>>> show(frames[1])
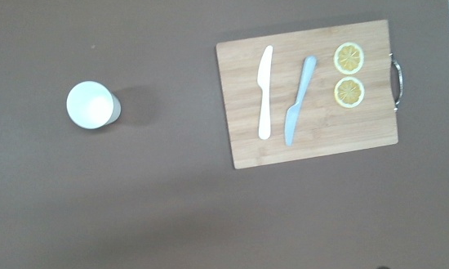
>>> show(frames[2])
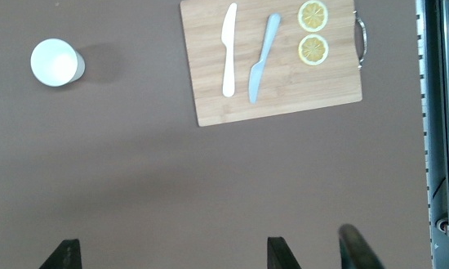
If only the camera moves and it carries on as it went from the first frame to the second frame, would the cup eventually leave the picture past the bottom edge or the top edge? the top edge
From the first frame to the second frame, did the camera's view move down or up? down
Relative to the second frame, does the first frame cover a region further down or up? up
